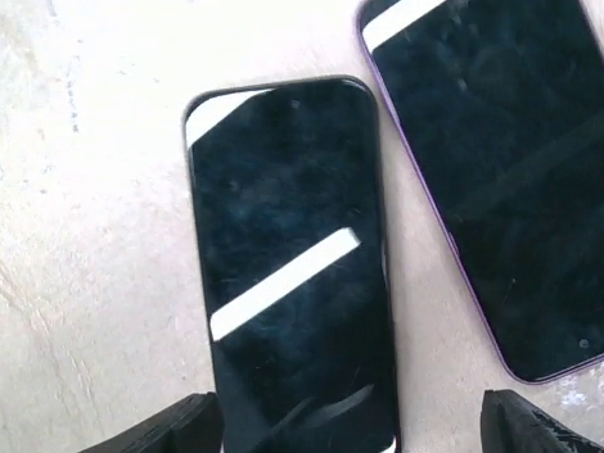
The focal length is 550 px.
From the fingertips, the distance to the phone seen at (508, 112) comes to 110 millimetres.
